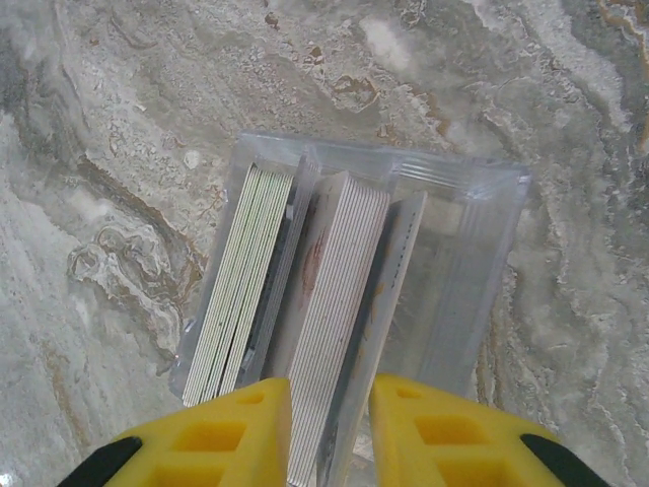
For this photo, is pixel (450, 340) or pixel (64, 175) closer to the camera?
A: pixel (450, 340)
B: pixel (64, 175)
A
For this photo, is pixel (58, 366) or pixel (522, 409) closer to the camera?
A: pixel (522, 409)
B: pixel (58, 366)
A
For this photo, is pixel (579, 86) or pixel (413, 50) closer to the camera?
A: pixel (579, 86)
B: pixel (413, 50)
A
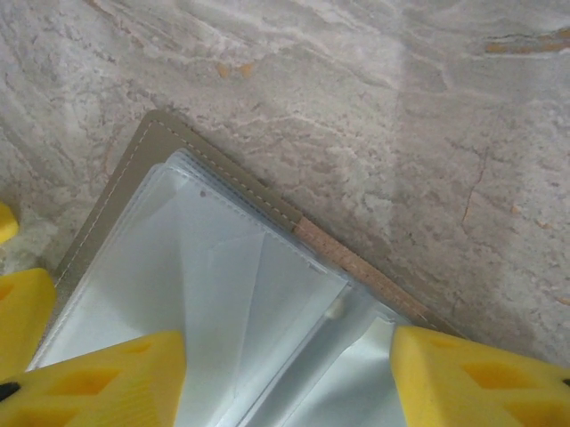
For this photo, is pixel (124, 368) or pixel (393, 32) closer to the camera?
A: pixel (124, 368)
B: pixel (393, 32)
A
